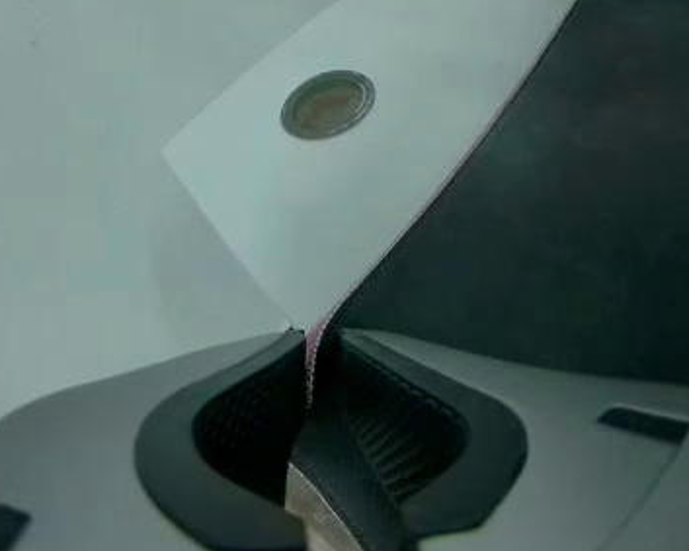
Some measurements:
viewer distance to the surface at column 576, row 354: 12.3cm
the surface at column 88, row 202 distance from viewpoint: 26.7cm
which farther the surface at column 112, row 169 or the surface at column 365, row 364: The surface at column 112, row 169
